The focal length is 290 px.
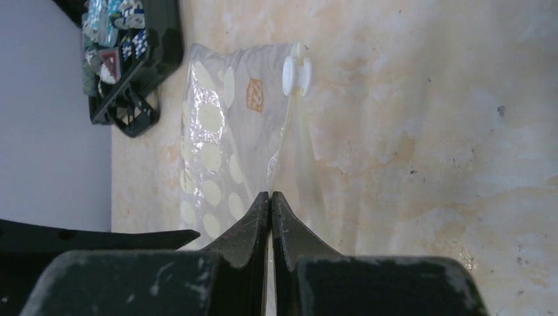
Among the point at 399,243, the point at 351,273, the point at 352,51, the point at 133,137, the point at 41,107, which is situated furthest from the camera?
the point at 41,107

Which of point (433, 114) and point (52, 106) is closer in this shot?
point (433, 114)

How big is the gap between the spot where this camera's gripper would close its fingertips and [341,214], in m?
0.10

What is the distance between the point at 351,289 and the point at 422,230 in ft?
0.60

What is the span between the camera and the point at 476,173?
6.57 inches

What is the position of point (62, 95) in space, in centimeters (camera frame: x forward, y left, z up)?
(61.8, 47.8, 14.1)

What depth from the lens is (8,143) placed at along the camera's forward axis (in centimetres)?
56.6

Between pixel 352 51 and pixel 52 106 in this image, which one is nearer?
pixel 352 51

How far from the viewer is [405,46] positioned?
0.19 metres

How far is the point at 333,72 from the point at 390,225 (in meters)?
0.13

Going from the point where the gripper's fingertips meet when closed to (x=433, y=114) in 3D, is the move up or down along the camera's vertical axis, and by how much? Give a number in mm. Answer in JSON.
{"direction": "up", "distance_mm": 50}

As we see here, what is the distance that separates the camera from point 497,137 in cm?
16.0

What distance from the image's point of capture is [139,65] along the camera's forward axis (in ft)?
1.29

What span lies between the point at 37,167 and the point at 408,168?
72.9 centimetres

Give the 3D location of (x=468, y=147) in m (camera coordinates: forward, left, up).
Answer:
(0.170, -0.114, 0.007)

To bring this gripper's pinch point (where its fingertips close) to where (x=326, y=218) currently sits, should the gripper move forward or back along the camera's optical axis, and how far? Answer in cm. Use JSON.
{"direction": "forward", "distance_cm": 9.5}

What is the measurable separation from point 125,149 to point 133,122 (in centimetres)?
13.1

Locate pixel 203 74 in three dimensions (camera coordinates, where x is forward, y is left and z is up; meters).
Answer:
(0.246, 0.065, 0.074)

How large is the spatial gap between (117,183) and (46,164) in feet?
0.49

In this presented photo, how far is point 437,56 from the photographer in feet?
0.59

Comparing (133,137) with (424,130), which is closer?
(424,130)

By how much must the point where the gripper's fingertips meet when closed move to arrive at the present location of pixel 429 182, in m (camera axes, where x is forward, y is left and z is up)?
(0.037, -0.103, 0.006)

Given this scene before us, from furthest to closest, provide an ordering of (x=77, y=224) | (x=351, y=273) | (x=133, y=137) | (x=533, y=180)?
(x=77, y=224)
(x=133, y=137)
(x=533, y=180)
(x=351, y=273)

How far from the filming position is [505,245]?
0.16 metres

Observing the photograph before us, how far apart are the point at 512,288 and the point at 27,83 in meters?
0.81

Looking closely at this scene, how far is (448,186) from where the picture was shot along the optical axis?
0.583ft

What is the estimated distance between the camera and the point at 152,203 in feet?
1.66
